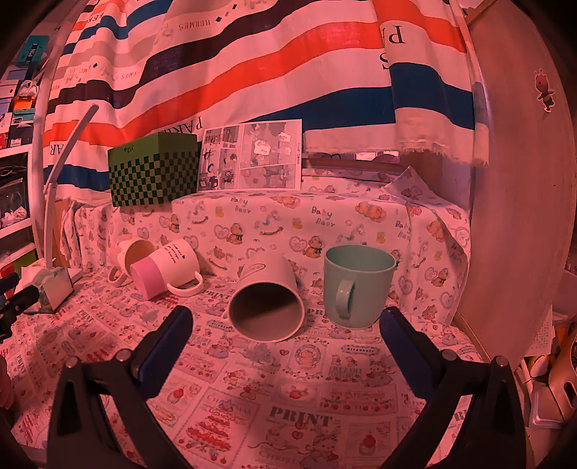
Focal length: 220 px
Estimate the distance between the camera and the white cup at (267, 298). around 32.3 cm
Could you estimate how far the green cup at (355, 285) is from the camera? around 22.8 cm
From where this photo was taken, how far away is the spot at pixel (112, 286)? around 32.9 cm
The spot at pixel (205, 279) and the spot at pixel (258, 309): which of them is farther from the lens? the spot at pixel (205, 279)
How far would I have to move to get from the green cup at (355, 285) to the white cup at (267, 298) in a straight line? around 14.5 cm
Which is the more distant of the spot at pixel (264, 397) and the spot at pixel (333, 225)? the spot at pixel (333, 225)
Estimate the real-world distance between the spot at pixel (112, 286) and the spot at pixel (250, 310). around 29.4 cm
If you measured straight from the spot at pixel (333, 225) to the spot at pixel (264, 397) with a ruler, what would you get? around 24.6 cm
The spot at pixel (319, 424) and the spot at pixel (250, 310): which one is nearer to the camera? the spot at pixel (319, 424)
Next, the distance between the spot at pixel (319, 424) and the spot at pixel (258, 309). around 18.2 cm
